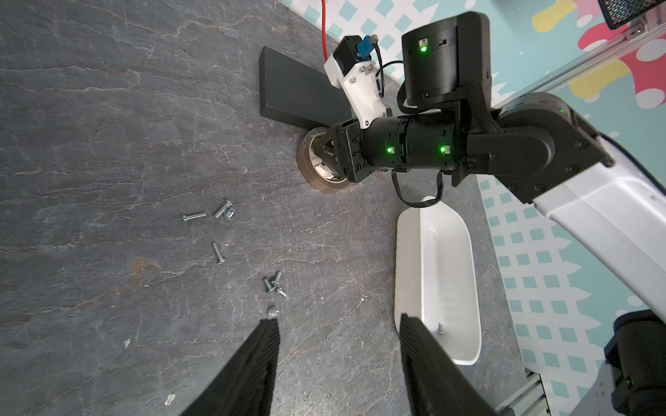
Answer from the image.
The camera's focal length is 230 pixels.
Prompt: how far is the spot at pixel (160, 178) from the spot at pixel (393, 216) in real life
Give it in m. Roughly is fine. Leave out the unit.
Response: 0.36

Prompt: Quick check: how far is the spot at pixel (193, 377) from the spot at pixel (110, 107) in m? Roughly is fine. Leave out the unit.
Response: 0.26

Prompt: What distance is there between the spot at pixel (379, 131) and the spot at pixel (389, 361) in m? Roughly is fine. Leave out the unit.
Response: 0.31

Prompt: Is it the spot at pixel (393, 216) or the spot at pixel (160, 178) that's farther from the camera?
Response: spot at pixel (393, 216)

